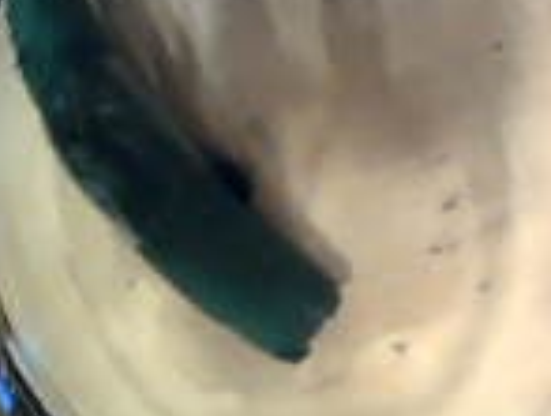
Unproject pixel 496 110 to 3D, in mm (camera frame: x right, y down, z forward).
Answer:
(70, -34, 70)

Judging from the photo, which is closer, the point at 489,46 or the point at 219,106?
the point at 489,46

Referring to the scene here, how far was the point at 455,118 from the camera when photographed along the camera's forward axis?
3.03 inches

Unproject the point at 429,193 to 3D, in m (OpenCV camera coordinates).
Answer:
(0.051, -0.005, 0.087)

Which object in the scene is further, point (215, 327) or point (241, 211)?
point (215, 327)

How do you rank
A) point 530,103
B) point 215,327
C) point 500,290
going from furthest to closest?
point 215,327, point 500,290, point 530,103

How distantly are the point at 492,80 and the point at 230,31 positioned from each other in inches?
3.75

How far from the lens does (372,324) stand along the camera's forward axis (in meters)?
0.110

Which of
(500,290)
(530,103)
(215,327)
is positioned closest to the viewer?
(530,103)

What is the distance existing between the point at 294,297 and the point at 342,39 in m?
0.087

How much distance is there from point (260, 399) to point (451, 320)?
111 millimetres

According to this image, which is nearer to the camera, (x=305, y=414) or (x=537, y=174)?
(x=537, y=174)

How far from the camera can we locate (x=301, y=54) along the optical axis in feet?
0.298

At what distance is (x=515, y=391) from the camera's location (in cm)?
9.8

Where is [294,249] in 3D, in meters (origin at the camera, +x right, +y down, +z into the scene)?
(0.006, 0.015, 0.107)

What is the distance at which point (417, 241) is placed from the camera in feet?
0.306

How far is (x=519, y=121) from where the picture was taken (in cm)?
6.8

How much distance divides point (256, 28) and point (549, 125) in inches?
4.43

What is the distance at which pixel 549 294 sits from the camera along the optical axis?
7.8cm

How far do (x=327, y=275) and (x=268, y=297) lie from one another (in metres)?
0.025

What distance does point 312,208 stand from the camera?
10.4 centimetres

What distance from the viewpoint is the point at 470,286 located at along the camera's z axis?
9.1 cm

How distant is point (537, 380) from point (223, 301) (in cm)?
16.0
